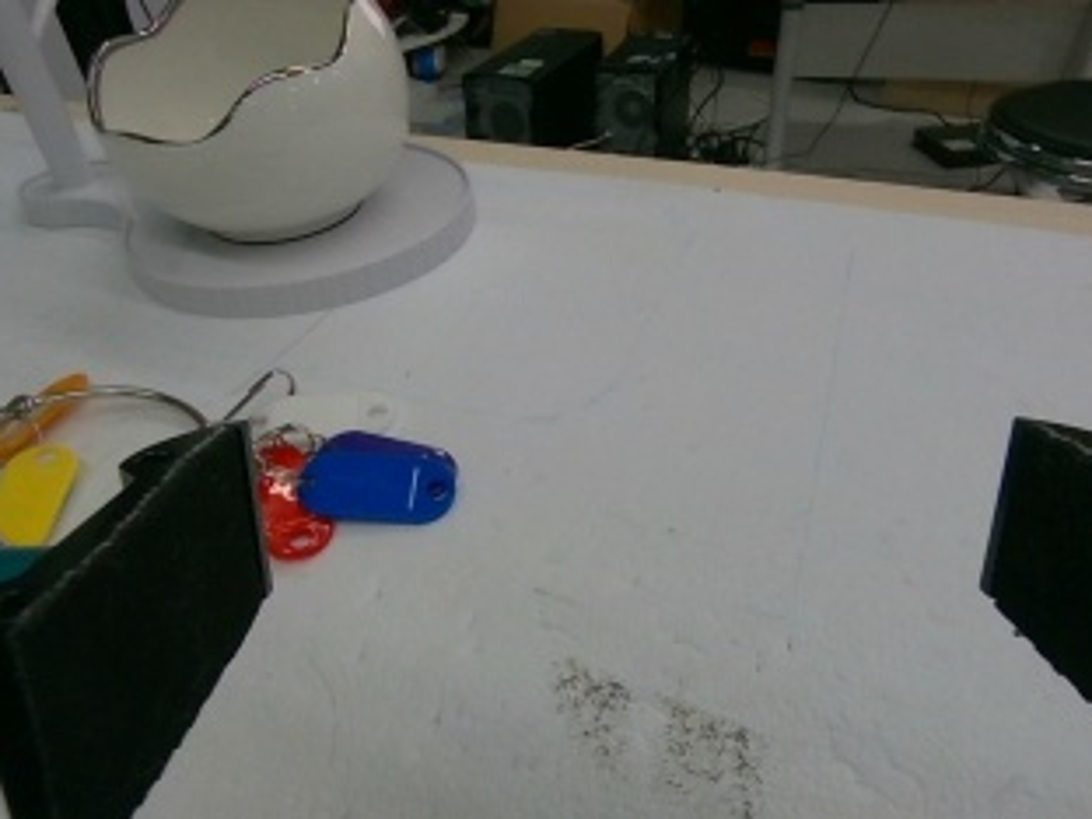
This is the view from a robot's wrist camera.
Can you estimate how long the blue tag located at x=376, y=481 is, in millimetres? A rough figure will do. Format: JSON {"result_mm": 45}
What depth does the camera see the blue tag located at x=376, y=481 at, in millimetres? A rough figure will do. Format: JSON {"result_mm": 225}
the depth at the yellow tag located at x=29, y=495, in millimetres? A rough figure will do. Format: JSON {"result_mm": 232}
how far the yellow tag located at x=29, y=495 from the blue tag located at x=376, y=481
Answer in millimetres. A rough figure will do. Format: JSON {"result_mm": 109}
